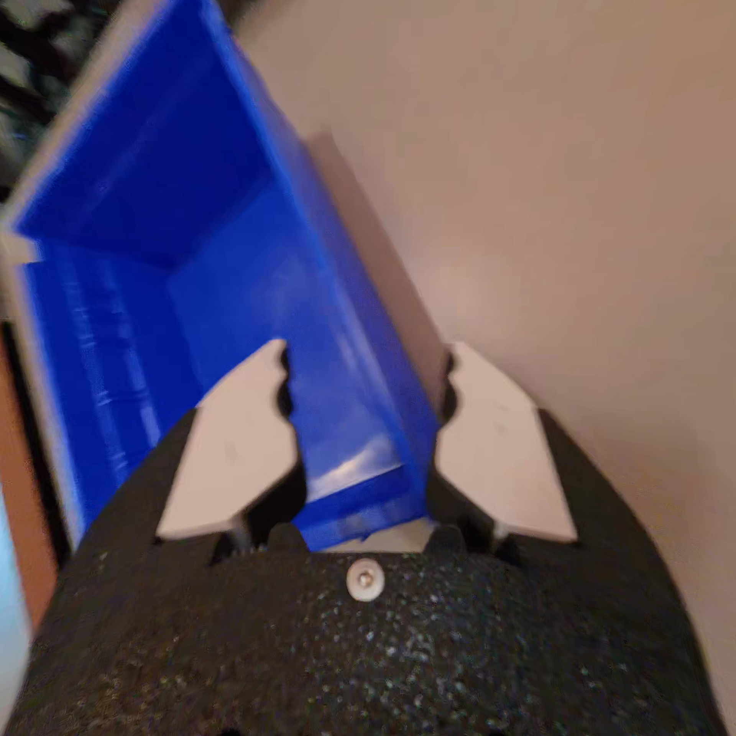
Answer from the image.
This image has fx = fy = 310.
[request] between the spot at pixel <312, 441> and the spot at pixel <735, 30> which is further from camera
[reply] spot at pixel <735, 30>
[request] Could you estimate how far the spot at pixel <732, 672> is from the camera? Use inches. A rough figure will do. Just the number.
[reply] 6
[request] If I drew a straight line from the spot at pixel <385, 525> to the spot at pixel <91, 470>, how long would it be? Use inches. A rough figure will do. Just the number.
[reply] 7
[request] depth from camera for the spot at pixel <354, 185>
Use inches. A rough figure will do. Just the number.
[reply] 9
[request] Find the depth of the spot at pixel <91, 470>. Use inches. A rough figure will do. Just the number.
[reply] 8
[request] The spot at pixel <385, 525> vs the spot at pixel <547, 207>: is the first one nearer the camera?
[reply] Yes.
